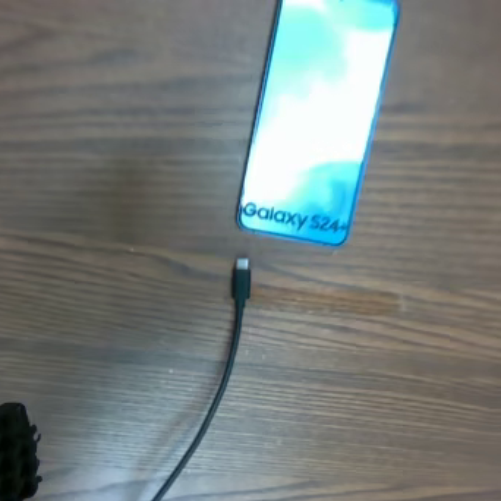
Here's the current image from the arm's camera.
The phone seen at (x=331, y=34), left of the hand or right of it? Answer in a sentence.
Compared with the jaws, the phone seen at (x=331, y=34) is off to the right.
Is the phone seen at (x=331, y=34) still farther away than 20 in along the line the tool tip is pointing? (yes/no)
no
